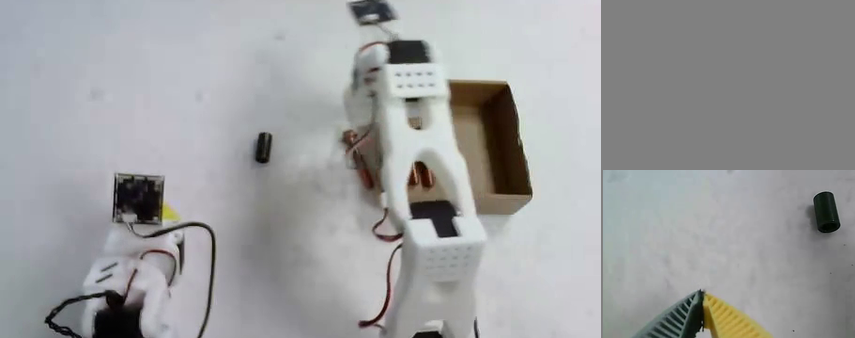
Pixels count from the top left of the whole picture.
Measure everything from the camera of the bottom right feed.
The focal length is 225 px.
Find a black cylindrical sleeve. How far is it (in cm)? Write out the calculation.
Location: (827, 212)
Edges: (823, 191), (829, 232)
Size in pixels = √((829 − 823)² + (232 − 191)²) = 41 px
Real size ≈ 3.9 cm
Depth = focal length × real size / size in pixels = 225 × 3.9 / 41 = 21.4 cm
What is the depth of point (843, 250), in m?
0.195
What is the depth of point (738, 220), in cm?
22.6
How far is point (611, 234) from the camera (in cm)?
23.8
